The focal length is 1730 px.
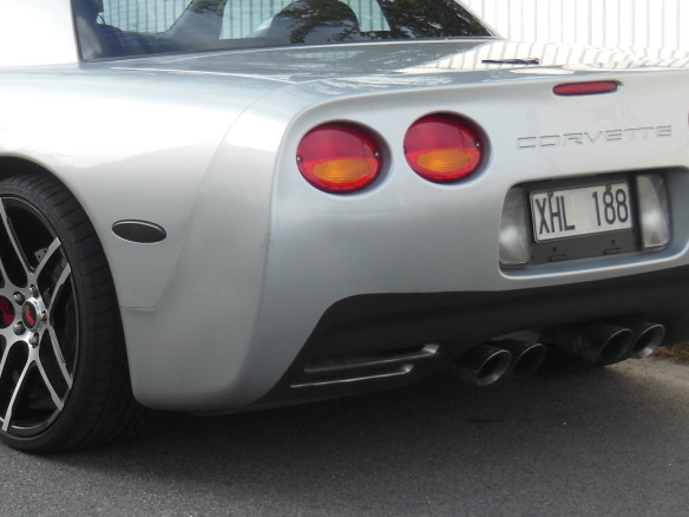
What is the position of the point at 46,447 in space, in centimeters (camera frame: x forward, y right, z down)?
(439, -76, 48)

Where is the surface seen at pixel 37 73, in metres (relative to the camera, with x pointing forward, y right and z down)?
(4.47, -0.80, -0.48)

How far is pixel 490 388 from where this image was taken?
5208 mm

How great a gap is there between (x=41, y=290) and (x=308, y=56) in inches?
36.6

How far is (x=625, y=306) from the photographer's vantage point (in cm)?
428

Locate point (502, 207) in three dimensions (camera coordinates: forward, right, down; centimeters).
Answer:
(398, 36, -12)

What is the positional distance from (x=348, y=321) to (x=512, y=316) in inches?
17.0

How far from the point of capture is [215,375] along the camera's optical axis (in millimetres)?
3922

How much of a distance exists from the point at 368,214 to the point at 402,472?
0.89 metres

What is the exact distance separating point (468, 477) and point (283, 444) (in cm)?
53

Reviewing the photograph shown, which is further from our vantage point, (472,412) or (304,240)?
(472,412)

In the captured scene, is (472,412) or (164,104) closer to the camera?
(164,104)

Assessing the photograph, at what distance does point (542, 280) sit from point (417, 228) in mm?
374

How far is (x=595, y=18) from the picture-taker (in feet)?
25.1

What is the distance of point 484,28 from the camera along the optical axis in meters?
5.31

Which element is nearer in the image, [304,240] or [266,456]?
[304,240]

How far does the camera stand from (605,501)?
14.0ft

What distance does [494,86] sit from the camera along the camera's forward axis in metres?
4.04

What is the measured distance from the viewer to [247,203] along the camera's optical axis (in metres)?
3.78

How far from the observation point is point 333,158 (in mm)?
3823

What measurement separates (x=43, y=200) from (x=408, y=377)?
39.2 inches
